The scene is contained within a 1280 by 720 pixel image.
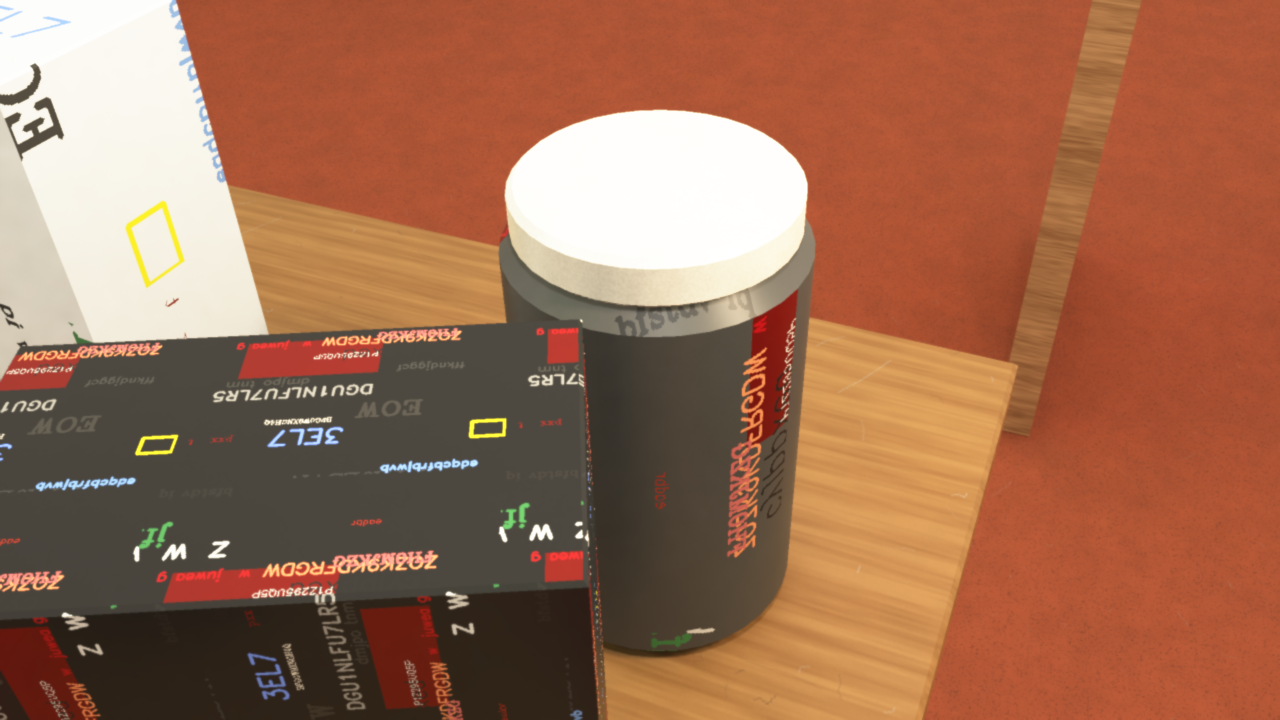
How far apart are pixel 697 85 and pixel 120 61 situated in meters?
1.851

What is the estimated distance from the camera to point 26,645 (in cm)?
17.1

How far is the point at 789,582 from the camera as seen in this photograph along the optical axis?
1.298 ft

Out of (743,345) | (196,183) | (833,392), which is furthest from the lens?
(833,392)

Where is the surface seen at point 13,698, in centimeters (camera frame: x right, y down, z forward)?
(-9.6, 5.2, 17.9)

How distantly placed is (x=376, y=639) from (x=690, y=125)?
19.8cm

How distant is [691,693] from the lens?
36.2 centimetres

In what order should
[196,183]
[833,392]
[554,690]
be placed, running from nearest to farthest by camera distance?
1. [554,690]
2. [196,183]
3. [833,392]

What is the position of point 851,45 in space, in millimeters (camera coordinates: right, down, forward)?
(400, -595, 2208)

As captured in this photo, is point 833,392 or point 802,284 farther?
point 833,392

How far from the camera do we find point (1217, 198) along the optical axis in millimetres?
1758

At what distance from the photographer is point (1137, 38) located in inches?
86.88

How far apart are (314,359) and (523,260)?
99mm

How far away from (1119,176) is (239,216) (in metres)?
1.565

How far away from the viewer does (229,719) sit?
18.5 cm

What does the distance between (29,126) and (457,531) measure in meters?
0.180

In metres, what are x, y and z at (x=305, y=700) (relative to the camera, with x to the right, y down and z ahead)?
(-0.052, 0.053, 0.183)

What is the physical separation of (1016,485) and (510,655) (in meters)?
1.207

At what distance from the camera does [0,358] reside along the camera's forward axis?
1.148ft

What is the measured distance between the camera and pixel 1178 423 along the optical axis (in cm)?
137.3

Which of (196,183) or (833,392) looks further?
(833,392)

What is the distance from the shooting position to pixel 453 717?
188mm

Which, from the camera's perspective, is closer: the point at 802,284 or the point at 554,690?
the point at 554,690
